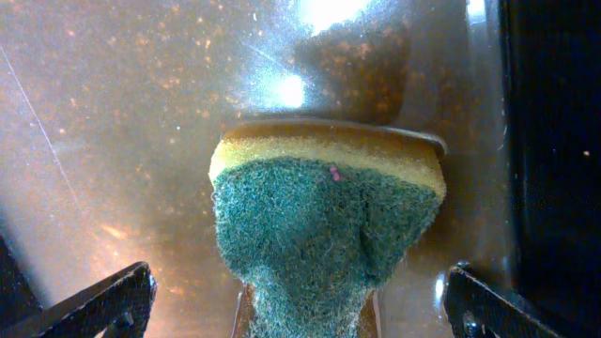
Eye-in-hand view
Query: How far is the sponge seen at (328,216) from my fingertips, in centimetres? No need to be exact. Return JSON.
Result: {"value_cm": 3}
